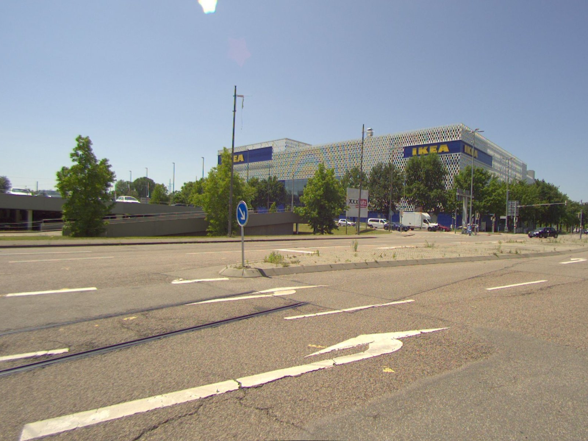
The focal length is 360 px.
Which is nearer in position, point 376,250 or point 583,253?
point 376,250

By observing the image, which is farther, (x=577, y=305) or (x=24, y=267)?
(x=24, y=267)

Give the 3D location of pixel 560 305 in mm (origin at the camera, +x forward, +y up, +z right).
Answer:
(6293, -1467, 4754)

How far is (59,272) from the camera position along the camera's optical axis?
878cm

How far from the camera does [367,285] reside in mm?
7968

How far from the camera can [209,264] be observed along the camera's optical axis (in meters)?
10.6

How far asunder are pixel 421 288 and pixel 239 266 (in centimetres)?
460

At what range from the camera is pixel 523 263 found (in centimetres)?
1283

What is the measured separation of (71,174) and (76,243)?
7.67 meters

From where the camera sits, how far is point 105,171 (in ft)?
87.1

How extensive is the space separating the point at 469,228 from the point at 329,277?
1982 inches

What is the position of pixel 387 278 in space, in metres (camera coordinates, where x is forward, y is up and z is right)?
(8.88, -1.39, 2.32)

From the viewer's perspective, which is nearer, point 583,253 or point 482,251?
point 482,251

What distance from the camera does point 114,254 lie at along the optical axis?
42.6ft

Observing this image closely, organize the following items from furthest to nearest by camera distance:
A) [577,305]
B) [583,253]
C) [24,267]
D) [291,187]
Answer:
[291,187] > [583,253] > [24,267] > [577,305]

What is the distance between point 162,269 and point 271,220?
3131 centimetres

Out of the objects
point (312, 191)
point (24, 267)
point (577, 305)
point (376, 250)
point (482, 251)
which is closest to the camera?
point (577, 305)

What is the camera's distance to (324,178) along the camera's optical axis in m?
41.2

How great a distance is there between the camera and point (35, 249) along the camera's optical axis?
14821 millimetres

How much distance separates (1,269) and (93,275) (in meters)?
2.54

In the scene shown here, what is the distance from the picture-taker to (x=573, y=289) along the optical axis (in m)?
8.02

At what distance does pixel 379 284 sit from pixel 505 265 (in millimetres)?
6589

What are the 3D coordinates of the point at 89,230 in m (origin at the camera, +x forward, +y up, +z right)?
(26.07, -0.68, -14.43)
